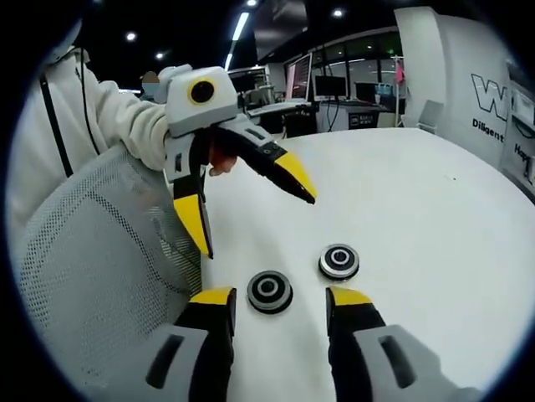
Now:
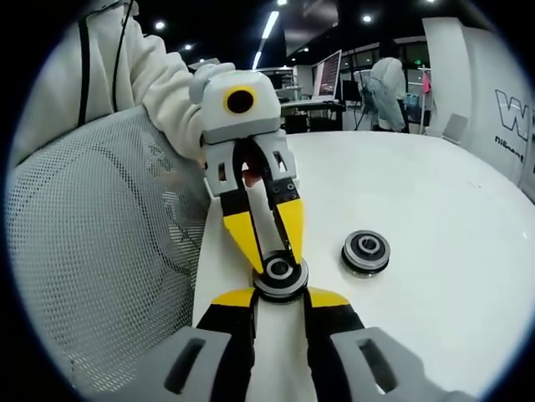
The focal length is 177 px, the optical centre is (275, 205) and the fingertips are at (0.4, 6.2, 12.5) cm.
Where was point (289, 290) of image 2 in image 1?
[277, 304]
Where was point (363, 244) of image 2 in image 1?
[335, 258]
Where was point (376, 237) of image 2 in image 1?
[346, 249]
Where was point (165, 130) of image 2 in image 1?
[140, 154]
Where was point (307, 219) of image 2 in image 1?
[284, 235]
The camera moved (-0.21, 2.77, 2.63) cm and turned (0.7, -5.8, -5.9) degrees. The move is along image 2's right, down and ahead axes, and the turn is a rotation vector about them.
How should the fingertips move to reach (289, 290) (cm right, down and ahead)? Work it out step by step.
In image 1: (277, 304)
Lens distortion: too large to triangulate
Depth ≈ 11.2 cm
Right of the camera ≈ 1.0 cm
Down from the camera ≈ 5.9 cm
Offset = (right, down, depth) - fingertips = (1.0, 5.9, 11.2) - (0.4, 6.2, 12.5) = (0.6, -0.3, -1.3) cm
Would closing now pinch that exact spot? yes
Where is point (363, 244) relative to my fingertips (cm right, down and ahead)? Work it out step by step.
In image 1: (335, 258)
Lens distortion: large, but it has little effect on this depth
Without the rotation = (335, 258) rotated by (-0.7, 5.8, 5.9) degrees = (350, 270)
Disparity in y = 270 - 244 = 26 px
Pixels from centre = 270 - 205 = 65 px
Depth = (focal length * move down - pixels from centre * move ahead) / disparity = (177 * 2.77 - 65 * 2.63) / 26 = (490.29 - 170.95) / 26 = 319.34 / 26 = 12.3 cm
Right of the camera ≈ 6.8 cm
Down from the camera ≈ 3.0 cm
Offset = (right, down, depth) - fingertips = (6.8, 3.0, 12.3) - (0.4, 6.2, 12.5) = (6.4, -3.2, -0.2) cm
Would closing now pinch that exact spot? no
